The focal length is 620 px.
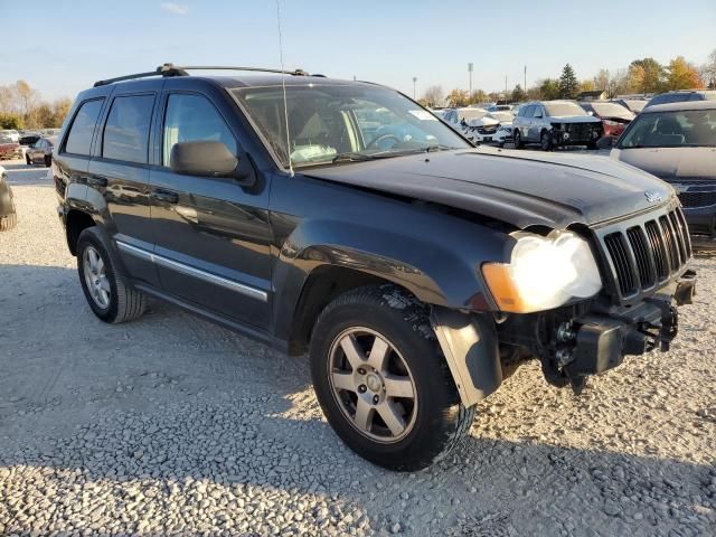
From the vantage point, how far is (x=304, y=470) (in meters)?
2.96

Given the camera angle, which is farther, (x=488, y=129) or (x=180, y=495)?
(x=488, y=129)

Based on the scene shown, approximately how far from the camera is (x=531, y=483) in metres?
2.76

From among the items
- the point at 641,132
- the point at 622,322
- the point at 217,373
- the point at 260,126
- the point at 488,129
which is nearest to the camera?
the point at 622,322

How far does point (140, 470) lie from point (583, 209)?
2.40 m

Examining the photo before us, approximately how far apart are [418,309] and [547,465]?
995 millimetres

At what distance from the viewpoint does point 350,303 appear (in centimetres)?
281

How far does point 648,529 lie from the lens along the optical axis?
2428 millimetres

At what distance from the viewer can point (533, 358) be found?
2.75 metres

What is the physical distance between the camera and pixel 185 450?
3.18m

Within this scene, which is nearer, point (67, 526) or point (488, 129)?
point (67, 526)

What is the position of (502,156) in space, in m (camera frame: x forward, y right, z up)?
(3.68, 0.86, 0.67)

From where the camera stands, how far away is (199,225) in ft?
11.9

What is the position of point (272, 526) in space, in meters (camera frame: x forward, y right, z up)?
(2.57, -0.36, -1.07)

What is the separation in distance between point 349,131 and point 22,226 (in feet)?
29.0

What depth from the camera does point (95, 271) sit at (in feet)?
17.0

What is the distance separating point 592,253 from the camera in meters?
2.61

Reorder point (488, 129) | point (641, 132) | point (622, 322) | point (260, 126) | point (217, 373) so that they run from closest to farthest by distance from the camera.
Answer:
1. point (622, 322)
2. point (260, 126)
3. point (217, 373)
4. point (641, 132)
5. point (488, 129)

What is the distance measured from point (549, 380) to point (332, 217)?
120cm

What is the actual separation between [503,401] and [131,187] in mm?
2816

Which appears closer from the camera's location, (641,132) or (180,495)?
(180,495)

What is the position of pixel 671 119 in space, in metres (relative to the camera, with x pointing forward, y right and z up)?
(7.99, 4.06, 1.93)

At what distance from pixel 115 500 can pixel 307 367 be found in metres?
1.61
